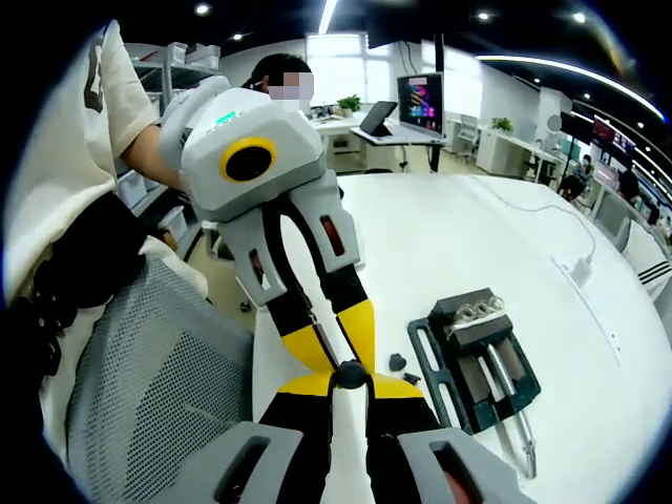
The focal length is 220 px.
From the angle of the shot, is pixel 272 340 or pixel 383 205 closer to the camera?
pixel 272 340

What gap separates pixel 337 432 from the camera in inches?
6.52

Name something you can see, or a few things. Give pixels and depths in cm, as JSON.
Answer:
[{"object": "vise", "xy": [478, 359], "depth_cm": 18.6}]

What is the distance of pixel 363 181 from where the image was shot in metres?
0.593

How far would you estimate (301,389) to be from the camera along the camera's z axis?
8.0cm

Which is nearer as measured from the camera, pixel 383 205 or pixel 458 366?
pixel 458 366

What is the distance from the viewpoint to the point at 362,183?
1.900ft

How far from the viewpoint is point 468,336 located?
18.8 centimetres

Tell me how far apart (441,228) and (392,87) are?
13.876 ft

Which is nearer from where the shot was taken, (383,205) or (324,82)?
(383,205)

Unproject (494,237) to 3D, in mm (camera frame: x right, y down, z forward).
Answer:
(303, -58, 381)

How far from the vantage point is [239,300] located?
4.063 ft

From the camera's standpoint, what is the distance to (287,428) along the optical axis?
51mm

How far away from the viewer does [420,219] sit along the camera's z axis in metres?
0.429

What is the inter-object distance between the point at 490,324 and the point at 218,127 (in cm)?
26.9

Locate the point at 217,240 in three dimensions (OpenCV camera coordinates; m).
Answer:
(-0.654, -0.128, 1.005)

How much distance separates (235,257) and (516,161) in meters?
4.546

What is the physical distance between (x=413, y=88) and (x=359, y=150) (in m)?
2.975
